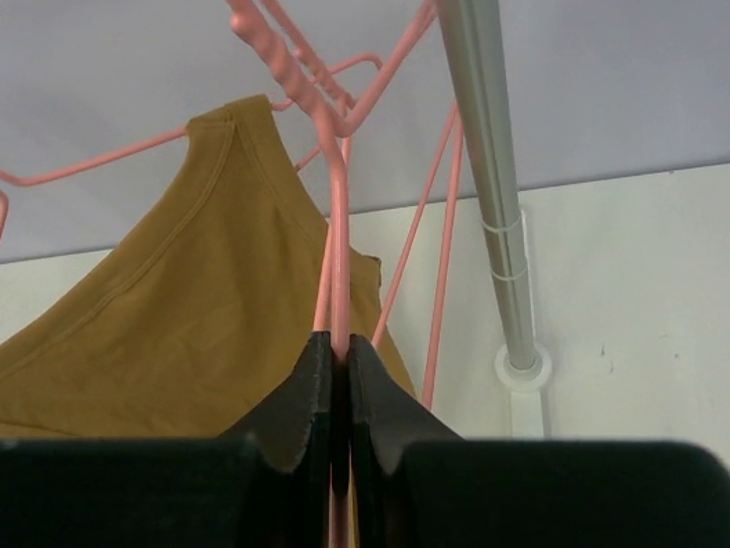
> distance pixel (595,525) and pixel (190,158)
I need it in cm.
28.8 centimeters.
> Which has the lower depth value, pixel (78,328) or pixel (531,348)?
Pixel (78,328).
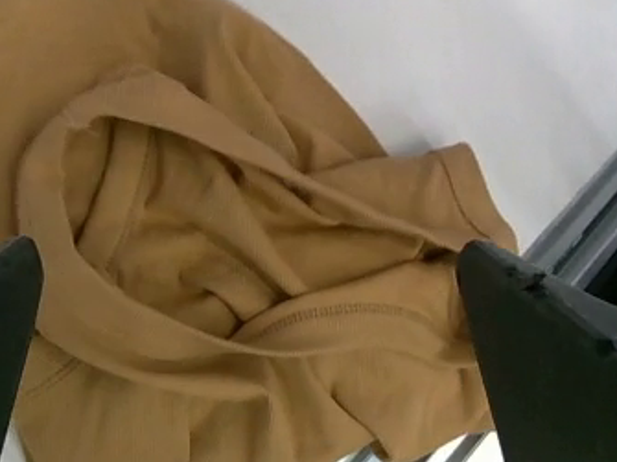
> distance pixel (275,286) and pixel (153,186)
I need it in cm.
7.8 centimeters.
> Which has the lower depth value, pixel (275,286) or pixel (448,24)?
Pixel (275,286).
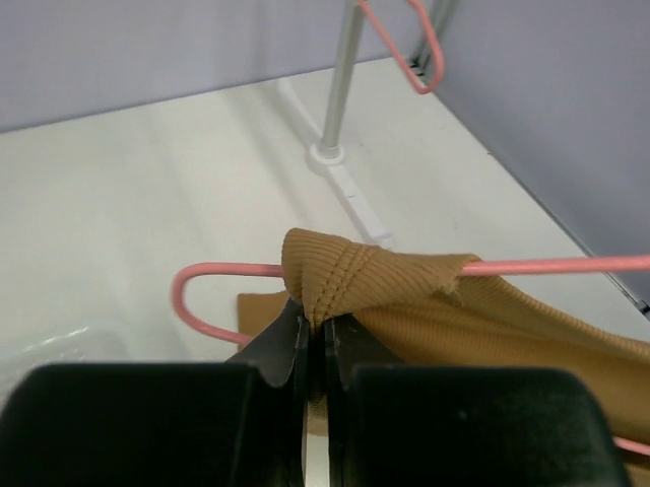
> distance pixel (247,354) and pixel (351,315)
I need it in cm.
3.9 centimeters.
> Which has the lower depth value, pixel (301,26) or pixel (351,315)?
Pixel (351,315).
